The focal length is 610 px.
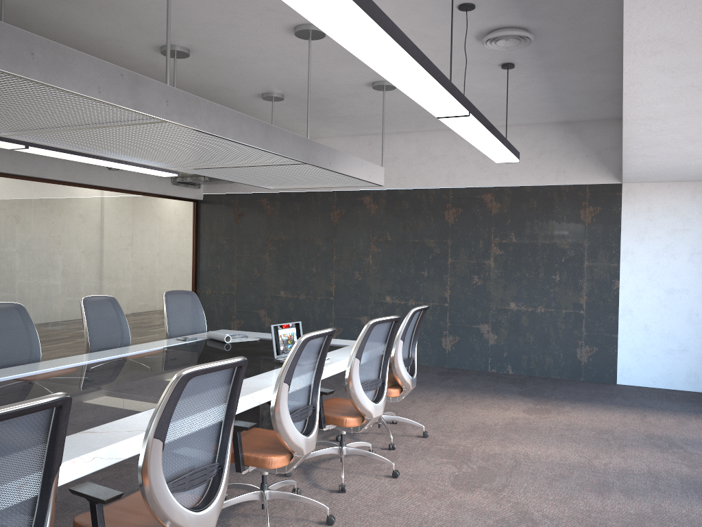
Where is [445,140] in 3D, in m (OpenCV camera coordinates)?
(1.33, -1.74, 8.60)

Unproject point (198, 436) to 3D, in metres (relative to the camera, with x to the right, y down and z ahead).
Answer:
(-0.64, 0.73, 2.56)

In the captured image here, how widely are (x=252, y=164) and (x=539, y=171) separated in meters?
4.54

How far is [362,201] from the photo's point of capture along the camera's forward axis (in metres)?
9.12

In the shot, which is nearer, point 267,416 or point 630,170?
point 267,416

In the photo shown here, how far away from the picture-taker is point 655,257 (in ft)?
24.7

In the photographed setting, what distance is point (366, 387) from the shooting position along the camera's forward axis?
4228mm

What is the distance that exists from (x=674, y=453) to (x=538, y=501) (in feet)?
5.86

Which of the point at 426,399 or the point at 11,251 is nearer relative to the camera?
the point at 426,399

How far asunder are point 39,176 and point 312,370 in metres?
5.45

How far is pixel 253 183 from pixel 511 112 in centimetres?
329

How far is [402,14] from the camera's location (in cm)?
445

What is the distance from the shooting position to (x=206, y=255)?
10.3 m

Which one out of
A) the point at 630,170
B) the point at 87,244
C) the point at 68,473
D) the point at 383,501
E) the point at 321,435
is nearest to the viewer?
the point at 68,473

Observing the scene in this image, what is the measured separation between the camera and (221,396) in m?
2.61

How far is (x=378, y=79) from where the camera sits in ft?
20.2

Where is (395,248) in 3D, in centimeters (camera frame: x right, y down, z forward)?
(65, -22, 891)

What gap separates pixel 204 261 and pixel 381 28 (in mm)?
8410

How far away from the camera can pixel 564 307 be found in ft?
26.1

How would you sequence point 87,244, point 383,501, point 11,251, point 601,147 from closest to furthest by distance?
point 383,501 < point 11,251 < point 601,147 < point 87,244

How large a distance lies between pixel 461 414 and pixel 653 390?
2846mm

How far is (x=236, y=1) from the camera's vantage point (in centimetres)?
429

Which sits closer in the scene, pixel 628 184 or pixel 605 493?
pixel 605 493
